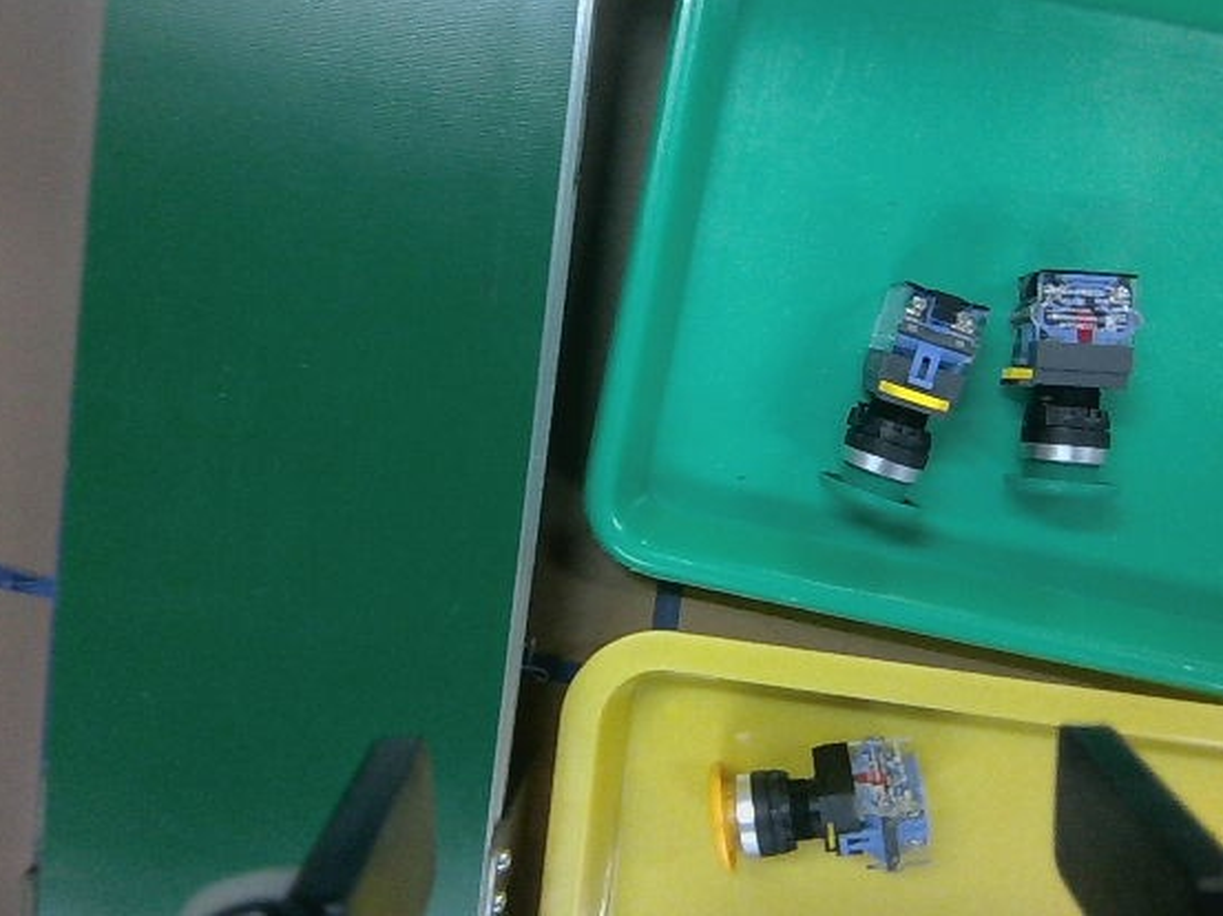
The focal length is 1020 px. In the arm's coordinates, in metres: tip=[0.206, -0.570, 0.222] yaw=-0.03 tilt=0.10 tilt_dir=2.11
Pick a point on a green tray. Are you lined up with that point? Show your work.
Green tray: pixel (958, 91)
Where the gripper would land: (728, 537)
Gap right in the picture ~ 0.086 m
Gap up in the picture ~ 0.161 m
Picture right, in the arm's axes = (cos(yaw), sin(yaw)) = (cos(-0.03), sin(-0.03)) = (1.000, -0.030)
Picture up, in the arm's axes = (-sin(yaw), cos(yaw)) = (0.030, 1.000)
Move = gap right * picture right + gap up * picture up = 0.086 * (1.000, -0.030) + 0.161 * (0.030, 1.000) = (0.091, 0.158) m
Target = tip + move = (0.206, -0.570) + (0.091, 0.158) = (0.297, -0.412) m
Distance to move = sqrt(0.091**2 + 0.158**2) = 0.182 m
Lined up (within 0.02 m)? 0.182 >= 0.02, so no
